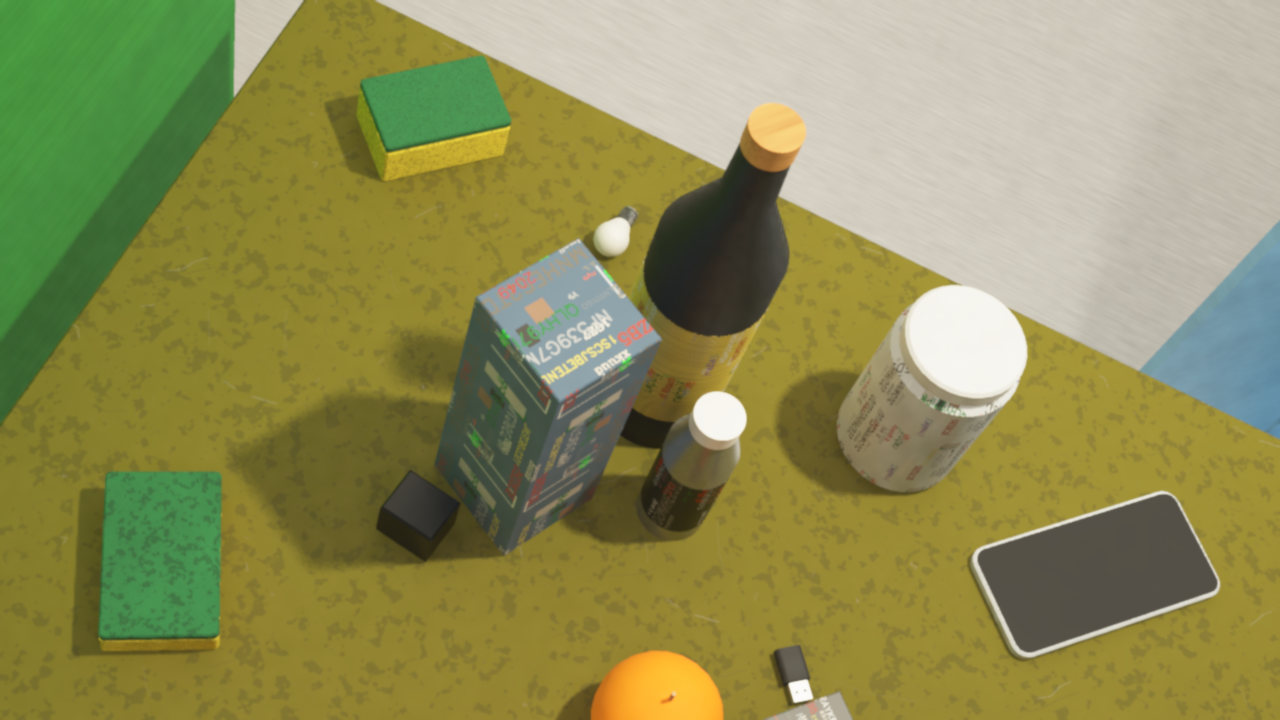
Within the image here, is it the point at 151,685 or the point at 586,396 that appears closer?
the point at 586,396

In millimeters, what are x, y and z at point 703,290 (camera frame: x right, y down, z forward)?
(34, -38, 1020)

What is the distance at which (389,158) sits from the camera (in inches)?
47.76

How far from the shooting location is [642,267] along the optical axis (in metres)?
1.07

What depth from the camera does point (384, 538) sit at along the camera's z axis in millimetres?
1122

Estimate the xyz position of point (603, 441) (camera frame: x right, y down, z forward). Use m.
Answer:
(-0.021, 0.046, 1.068)

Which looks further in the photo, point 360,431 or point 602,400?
point 360,431

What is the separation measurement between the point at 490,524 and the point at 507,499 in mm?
49

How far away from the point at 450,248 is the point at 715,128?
3.858 feet

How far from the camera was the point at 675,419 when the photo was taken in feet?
3.77

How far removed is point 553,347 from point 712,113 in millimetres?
1444

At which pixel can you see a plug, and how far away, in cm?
(794, 673), 112.5 cm

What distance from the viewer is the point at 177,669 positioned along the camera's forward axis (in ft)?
3.48

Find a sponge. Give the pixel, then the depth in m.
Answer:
(433, 117), 1.220 m

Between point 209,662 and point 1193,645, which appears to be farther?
point 1193,645

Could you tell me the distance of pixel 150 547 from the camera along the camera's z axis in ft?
3.49

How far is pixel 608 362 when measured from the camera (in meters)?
0.97

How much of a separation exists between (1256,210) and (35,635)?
1.86m

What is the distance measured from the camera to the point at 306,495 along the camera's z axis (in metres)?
1.12
